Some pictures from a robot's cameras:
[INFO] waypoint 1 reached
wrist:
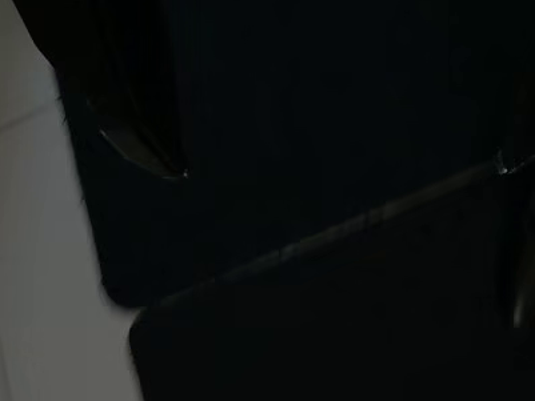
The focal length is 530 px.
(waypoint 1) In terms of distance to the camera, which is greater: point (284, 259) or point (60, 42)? point (284, 259)
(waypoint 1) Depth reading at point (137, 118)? ~3.4 in
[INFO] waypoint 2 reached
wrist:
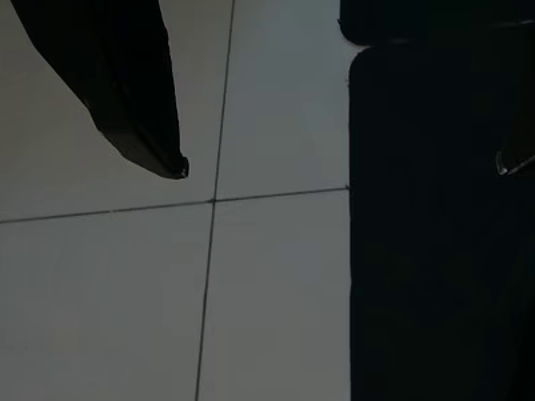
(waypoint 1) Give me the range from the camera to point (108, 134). ~3.6 in
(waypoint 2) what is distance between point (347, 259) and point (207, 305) ~4.7 in
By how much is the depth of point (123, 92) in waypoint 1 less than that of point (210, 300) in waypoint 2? 13.6 in
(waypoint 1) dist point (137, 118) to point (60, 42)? ~0.7 in
